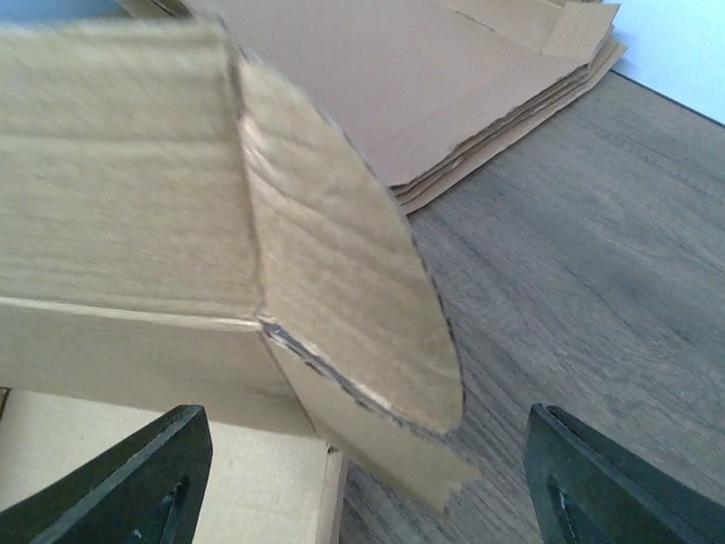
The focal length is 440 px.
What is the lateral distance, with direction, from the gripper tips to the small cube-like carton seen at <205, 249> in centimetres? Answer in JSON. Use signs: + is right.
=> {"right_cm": -2.6}
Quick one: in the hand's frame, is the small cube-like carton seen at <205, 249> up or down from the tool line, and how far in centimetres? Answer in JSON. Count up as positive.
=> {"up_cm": 4.5}
